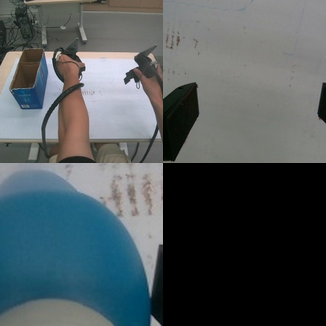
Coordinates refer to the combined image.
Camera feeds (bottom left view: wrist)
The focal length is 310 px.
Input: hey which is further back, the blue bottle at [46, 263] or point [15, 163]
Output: point [15, 163]
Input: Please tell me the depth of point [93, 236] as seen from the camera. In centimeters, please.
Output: 10.0 centimeters
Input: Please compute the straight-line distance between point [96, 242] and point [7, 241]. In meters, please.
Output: 0.028 meters
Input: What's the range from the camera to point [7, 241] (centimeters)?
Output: 8.7 centimeters
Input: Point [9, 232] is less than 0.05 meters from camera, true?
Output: no
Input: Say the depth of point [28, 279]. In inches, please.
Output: 3.1 inches
